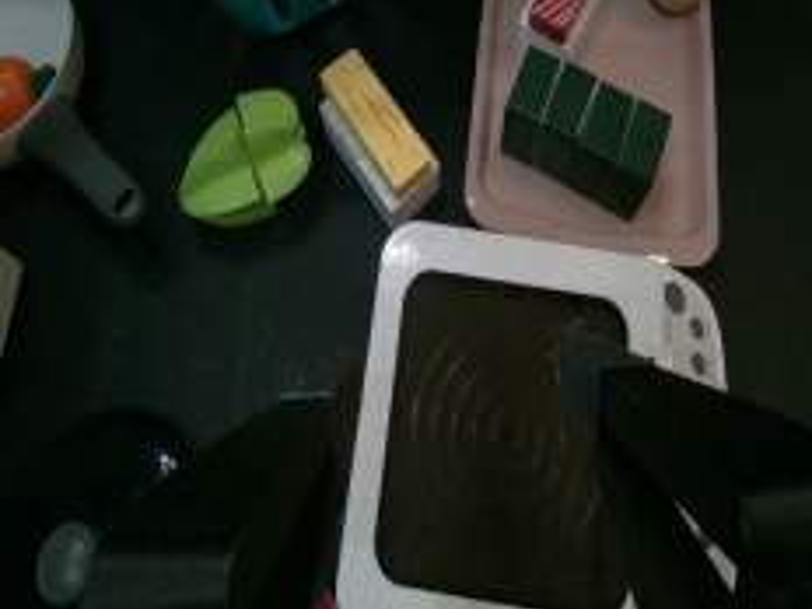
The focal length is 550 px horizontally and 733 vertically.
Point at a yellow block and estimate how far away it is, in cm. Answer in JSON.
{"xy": [376, 131], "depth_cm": 31.3}
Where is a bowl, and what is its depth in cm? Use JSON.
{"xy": [29, 54], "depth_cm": 36.1}
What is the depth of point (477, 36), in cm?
37.1
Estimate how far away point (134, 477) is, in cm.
27.7
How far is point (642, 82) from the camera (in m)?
0.359
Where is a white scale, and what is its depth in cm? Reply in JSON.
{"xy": [519, 439], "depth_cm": 26.0}
